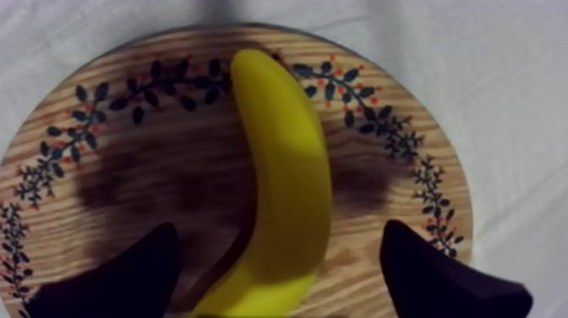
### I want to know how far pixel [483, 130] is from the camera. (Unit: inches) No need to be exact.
~7in.

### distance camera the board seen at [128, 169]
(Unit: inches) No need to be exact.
~5in.

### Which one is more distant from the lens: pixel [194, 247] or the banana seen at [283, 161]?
Pixel [194, 247].

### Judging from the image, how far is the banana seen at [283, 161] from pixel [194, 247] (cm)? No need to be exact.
~7cm.

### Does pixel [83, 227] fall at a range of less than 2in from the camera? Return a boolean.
False

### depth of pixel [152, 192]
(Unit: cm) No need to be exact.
~14cm.

